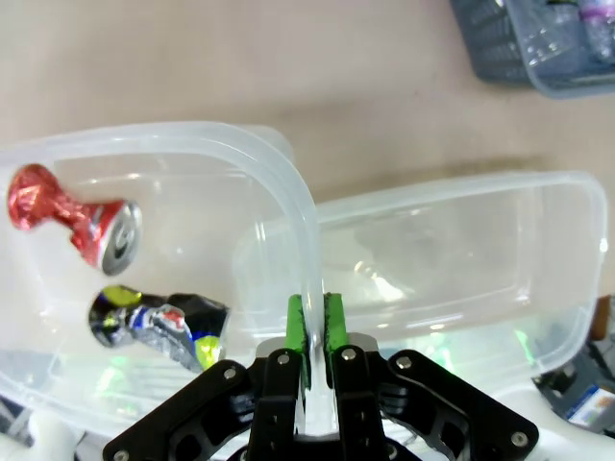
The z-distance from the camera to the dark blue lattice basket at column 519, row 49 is 18 cm.
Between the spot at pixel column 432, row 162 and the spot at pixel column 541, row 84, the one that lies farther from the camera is the spot at pixel column 432, row 162.
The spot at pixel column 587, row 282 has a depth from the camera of 26 cm.
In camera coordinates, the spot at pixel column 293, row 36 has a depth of 29 cm.
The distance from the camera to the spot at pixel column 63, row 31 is 29 cm.
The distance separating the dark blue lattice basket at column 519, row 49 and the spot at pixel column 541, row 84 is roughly 3 cm.
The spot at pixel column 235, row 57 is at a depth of 30 cm.
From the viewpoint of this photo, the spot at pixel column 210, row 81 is 31 cm away.
